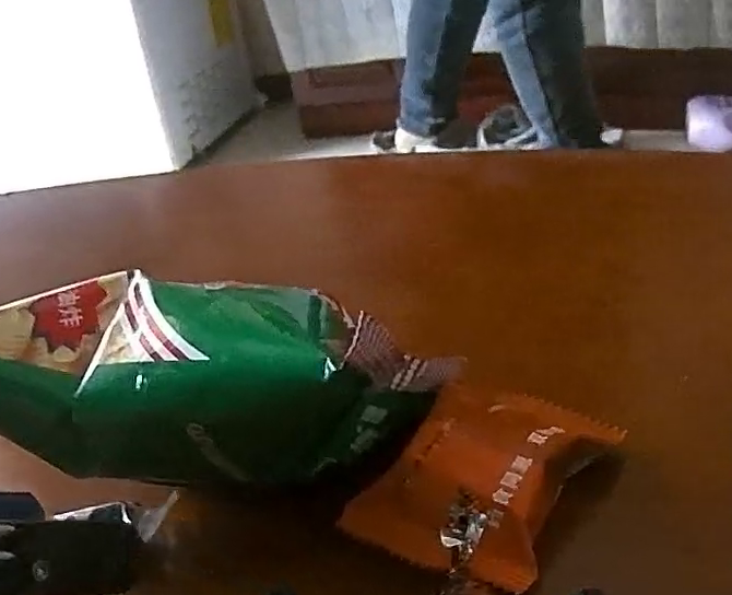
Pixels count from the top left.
Question: Tell me by how much the point at <260, 190> is farther from the camera than the point at <546, 585>. Tell me briefly.
Answer: It's 0.268 m farther away.

Question: Could you estimate how far the point at <157, 368> is from the camera? Tell me briefly.
Answer: It's 0.186 m away.

Question: For this image, determine the depth of the point at <605, 69>. Tell me briefly.
Answer: Approximately 1.688 m.

Question: I'd like to know the distance between the point at <260, 190> and the point at <157, 368>. Tell me briefly.
Answer: Roughly 0.284 m in a straight line.

